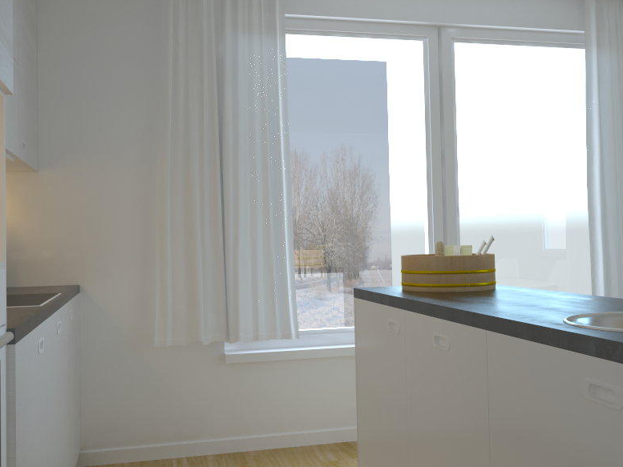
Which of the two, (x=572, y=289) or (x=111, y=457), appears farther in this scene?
(x=572, y=289)

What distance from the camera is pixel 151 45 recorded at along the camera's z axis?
387 cm

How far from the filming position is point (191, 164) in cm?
383

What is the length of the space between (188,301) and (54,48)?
152 centimetres

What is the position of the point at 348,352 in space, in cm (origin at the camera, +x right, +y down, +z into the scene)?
(21, 68, 406)

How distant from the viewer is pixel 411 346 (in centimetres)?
241

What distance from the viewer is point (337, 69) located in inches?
166

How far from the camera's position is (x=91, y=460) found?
3763mm

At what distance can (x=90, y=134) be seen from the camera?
3793 mm

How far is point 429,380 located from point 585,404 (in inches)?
32.7

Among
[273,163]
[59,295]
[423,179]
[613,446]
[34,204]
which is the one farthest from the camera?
[423,179]

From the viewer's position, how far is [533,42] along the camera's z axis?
4.51 meters

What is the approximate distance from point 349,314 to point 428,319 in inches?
77.4

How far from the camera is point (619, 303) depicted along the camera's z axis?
6.85 feet

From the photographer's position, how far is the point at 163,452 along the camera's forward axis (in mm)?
3849

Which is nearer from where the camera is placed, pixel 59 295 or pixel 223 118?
pixel 59 295

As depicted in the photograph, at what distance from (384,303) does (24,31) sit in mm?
2125

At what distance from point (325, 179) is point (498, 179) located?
3.70 ft

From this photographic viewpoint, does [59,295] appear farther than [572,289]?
No

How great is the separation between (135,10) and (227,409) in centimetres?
225

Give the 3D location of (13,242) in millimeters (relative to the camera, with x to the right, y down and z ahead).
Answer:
(-1546, 45, 3693)

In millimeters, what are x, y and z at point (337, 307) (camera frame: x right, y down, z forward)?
(151, 439, 4193)

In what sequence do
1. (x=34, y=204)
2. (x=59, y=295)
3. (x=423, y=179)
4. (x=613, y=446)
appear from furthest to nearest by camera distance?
(x=423, y=179)
(x=34, y=204)
(x=59, y=295)
(x=613, y=446)
